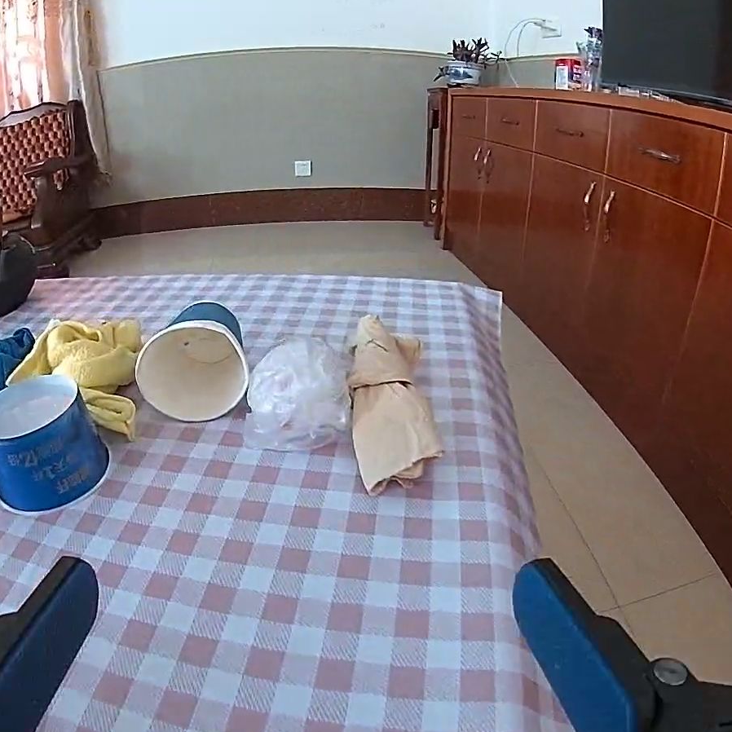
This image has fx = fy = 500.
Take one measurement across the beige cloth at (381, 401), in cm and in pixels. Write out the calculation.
Physical size ≈ 4.2 cm
Edges: (352, 408), (421, 394)
Size in pixels = √((421 − 352)² + (408 − 394)²) = 70 px
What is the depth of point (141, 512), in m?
0.265
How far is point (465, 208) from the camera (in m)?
1.859
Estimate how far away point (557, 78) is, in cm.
136.2
